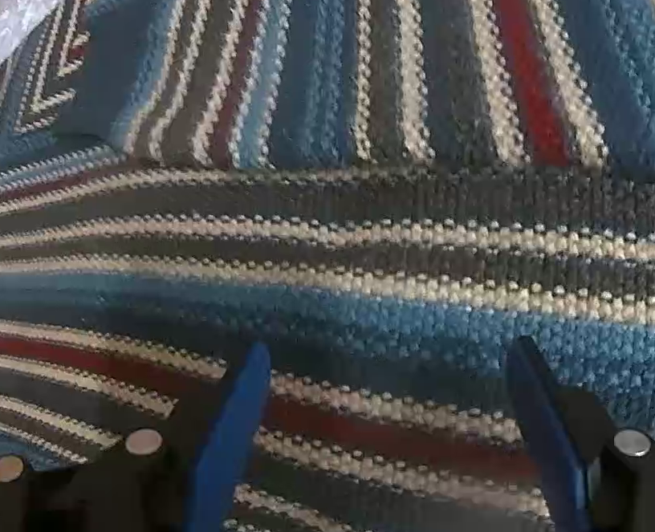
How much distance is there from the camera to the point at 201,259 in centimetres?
19.3

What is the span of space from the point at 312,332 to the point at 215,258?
0.052m

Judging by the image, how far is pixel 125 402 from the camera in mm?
200

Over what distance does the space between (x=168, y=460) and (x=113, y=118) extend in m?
0.216

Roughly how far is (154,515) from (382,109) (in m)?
0.136

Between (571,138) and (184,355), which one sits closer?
(571,138)

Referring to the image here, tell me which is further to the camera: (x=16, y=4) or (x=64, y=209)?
(x=16, y=4)

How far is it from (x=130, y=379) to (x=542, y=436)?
172 mm

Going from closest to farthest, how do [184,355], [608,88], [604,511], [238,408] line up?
[604,511], [238,408], [608,88], [184,355]

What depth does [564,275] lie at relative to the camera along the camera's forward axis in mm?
130

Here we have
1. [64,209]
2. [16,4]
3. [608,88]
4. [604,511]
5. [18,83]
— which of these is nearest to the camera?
[604,511]

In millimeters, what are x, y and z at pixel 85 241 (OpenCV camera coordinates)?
(-125, -11, 232)

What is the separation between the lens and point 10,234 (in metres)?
0.277

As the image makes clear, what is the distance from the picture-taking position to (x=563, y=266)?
13.1 cm

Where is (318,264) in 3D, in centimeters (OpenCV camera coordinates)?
(-0.3, -0.1, 17.0)

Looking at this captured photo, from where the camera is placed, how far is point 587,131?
122mm

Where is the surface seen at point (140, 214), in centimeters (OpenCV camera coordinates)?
(-8.6, -2.2, 21.4)

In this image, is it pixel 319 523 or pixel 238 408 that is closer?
pixel 238 408

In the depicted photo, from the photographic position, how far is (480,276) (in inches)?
5.61

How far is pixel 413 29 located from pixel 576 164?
78mm

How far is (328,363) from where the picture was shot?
0.525 ft

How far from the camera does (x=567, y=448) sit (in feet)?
0.246

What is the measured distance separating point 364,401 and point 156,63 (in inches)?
7.62
